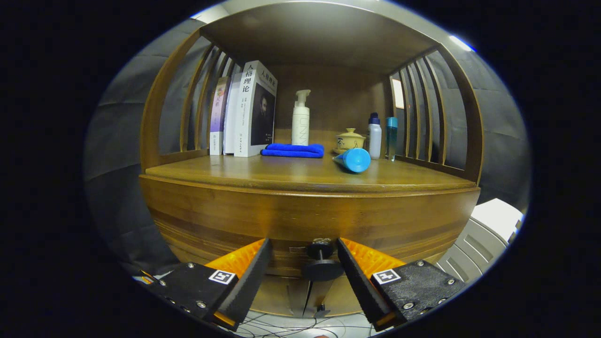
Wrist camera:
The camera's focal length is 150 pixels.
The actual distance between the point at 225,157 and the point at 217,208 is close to 185 mm.
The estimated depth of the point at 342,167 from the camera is 216 mm.
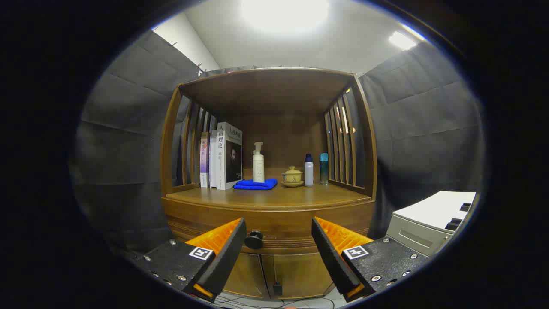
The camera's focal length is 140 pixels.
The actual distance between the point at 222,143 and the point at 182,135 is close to 659 mm.
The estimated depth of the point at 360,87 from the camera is 287 mm.
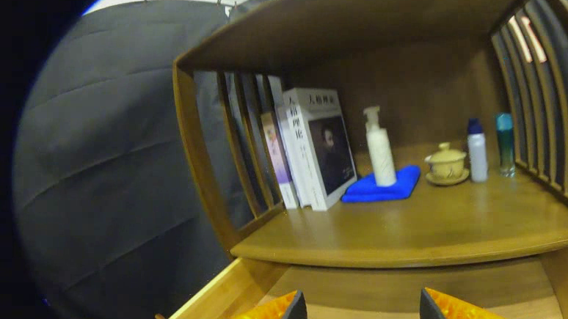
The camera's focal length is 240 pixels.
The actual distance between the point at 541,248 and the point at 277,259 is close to 336 mm.
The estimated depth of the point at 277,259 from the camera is 312 mm.
